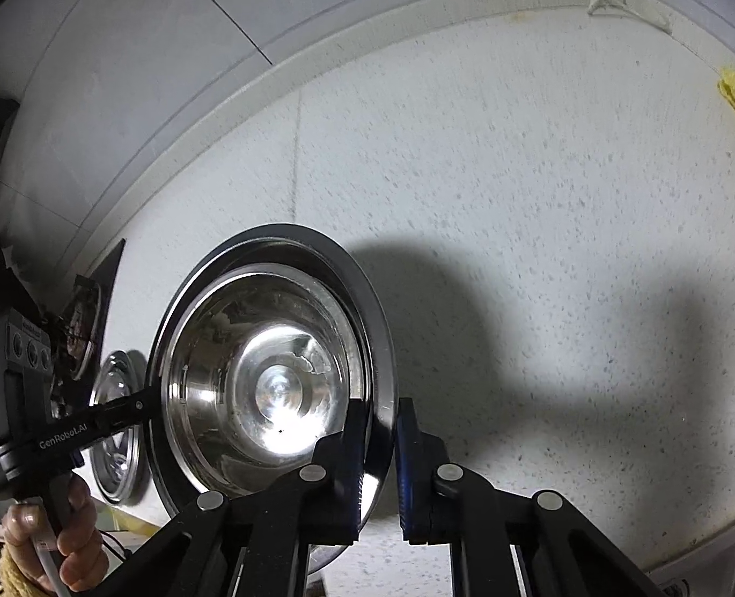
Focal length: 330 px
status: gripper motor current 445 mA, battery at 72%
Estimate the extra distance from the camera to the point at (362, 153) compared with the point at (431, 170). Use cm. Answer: 4.0
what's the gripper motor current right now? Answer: the gripper motor current is 445 mA.
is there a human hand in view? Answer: yes, at the lower left
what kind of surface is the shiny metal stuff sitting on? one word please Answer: countertop
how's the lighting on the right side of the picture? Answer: a bit dim, with soft shadows
